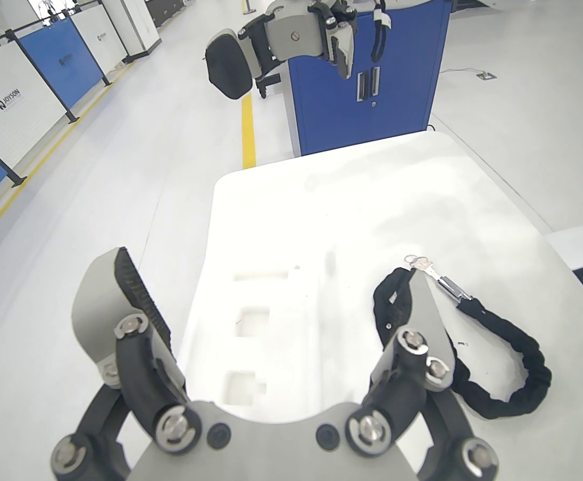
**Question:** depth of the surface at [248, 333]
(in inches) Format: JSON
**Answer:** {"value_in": 14.5}

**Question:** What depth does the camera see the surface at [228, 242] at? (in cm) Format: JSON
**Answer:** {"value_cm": 52.8}

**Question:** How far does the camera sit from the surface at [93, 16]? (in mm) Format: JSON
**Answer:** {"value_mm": 4109}

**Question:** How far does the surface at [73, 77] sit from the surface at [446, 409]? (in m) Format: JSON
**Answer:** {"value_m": 5.451}

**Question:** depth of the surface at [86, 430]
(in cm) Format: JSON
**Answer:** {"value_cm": 6.2}

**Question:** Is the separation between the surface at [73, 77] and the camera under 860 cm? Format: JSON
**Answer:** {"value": true}

